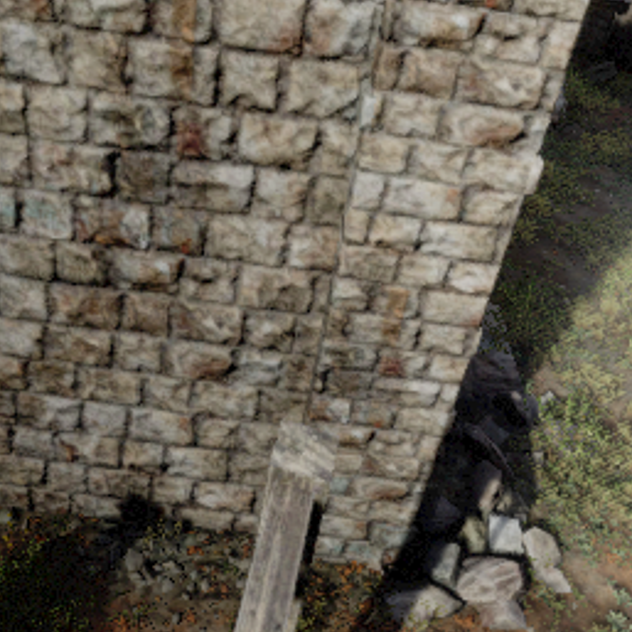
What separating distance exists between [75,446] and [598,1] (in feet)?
31.4

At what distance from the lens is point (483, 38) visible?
527cm

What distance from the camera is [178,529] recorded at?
8.79 m

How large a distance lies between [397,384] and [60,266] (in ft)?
10.5

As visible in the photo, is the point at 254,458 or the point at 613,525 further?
the point at 613,525

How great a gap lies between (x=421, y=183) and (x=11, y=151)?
328 centimetres

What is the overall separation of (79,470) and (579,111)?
1638 centimetres

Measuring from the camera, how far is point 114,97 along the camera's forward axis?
581 cm

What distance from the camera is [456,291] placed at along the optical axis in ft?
21.7

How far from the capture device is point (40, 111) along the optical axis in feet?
19.3

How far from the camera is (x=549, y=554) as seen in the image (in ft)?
30.0

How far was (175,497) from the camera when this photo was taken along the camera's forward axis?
8723 millimetres

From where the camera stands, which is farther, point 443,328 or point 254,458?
point 254,458

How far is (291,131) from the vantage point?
19.7 feet

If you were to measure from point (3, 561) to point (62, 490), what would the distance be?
0.98 metres

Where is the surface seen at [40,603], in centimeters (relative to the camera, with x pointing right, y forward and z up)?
(-267, 772, -272)

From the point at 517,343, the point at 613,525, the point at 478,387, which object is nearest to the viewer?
the point at 613,525

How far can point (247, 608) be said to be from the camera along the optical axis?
125 inches

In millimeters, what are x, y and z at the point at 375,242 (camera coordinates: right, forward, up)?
(453, 6304, 613)

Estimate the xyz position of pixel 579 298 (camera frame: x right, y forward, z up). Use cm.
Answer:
(420, 1305, 34)

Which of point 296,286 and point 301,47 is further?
point 296,286

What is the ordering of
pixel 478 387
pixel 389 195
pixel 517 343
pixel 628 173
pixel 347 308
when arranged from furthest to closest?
1. pixel 628 173
2. pixel 517 343
3. pixel 478 387
4. pixel 347 308
5. pixel 389 195

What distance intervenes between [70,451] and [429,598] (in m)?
4.01
